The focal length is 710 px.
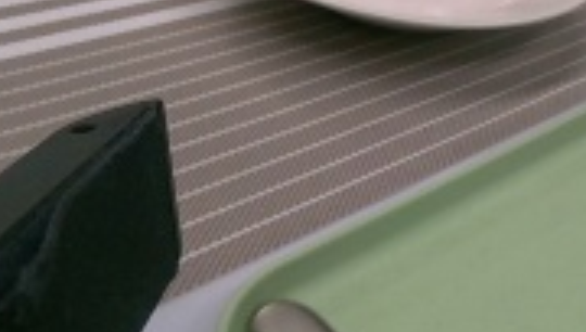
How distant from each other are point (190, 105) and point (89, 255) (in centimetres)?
22.2

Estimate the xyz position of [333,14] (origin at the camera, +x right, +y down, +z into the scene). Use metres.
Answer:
(0.021, -0.078, 0.362)

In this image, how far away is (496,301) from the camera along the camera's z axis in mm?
217

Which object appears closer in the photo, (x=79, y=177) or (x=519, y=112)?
(x=79, y=177)

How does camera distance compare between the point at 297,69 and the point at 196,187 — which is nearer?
the point at 196,187

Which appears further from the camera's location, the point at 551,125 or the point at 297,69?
the point at 297,69

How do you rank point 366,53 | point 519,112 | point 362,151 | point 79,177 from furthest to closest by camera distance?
1. point 366,53
2. point 519,112
3. point 362,151
4. point 79,177

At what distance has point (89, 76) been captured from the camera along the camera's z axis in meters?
0.310

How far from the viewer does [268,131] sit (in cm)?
28.6

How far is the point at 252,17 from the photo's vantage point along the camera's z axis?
1.171 feet

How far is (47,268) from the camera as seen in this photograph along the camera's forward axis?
7.1cm

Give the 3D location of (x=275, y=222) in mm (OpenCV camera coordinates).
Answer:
(-5, 19, 247)

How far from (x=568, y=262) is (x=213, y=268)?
0.381 feet

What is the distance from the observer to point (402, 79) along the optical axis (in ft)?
1.045

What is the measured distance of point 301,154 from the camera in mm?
275

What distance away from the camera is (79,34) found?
0.336 metres

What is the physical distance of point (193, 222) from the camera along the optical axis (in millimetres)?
246

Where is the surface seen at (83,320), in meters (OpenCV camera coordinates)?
(-0.020, 0.015, 0.078)

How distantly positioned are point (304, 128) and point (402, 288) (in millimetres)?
90

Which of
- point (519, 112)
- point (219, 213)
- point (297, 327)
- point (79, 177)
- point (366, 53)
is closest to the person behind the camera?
point (79, 177)

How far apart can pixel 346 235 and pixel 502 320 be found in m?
0.055

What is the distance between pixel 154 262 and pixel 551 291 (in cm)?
16.4
